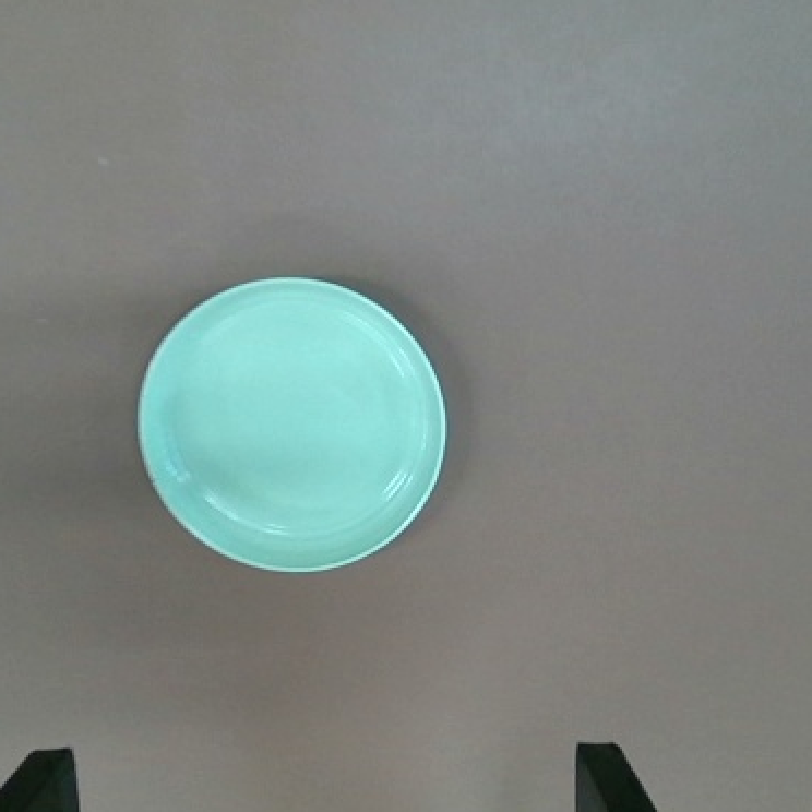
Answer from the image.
Query: Operator question: how far should I jog the arm left/right and up/down to center on the green plate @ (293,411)?
Result: left 4.5 centimeters / up 4.1 centimeters
Query: Would the hand remain short of the green plate following a 67 centimeters forward move along its axis? Write 1 for yes and 0 for no.
Result: 0
